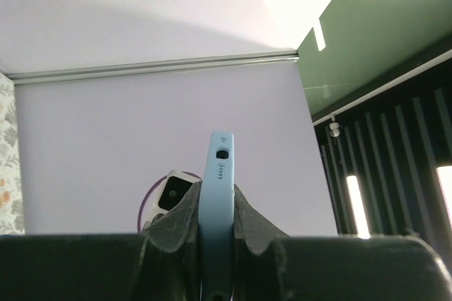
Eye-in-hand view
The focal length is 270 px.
Query: Could you estimate how far the light blue phone case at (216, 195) is from the fingertips of the gripper?
Result: 0.048 m
